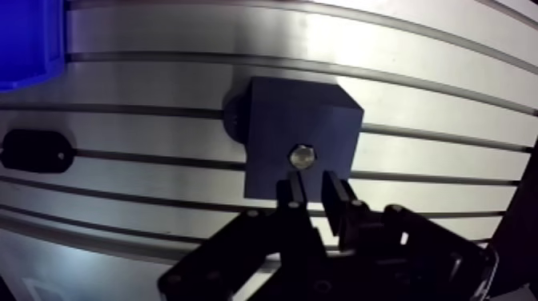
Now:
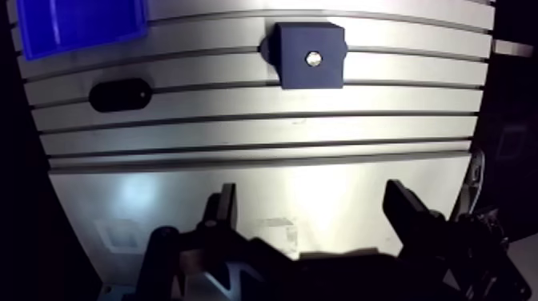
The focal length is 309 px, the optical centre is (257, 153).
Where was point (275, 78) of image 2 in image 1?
[242, 161]
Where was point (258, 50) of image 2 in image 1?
[220, 115]
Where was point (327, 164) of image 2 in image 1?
hidden
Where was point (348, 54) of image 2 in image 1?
[357, 134]
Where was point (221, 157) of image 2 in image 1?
[163, 246]
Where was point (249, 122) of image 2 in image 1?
[199, 212]
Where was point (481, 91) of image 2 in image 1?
[514, 187]
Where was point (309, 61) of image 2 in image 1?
[294, 160]
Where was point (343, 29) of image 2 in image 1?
[361, 110]
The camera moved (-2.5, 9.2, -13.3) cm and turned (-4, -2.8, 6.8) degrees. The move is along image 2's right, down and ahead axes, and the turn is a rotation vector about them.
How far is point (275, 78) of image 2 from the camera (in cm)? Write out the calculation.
Match in image 1: (242, 161)
Lens distortion: small
With the camera's turn undone = (242, 161) rotated by (4, 2.8, -6.8) degrees = (257, 140)
Shift in y = 140 - 78 = 62 px
Pixels from centre = 140 - 153 = -13 px
Depth = (focal length × move down - pixels from centre × move ahead) / shift = (309 × 9.2 - (-13) × (-13.3)) / 62 = (2842.8 - 172.9) / 62 = 2669.9 / 62 = 43.1 cm
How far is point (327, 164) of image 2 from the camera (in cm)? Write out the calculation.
Match in image 1: hidden, so can't triangulate
Depth ≈ 48.1 cm
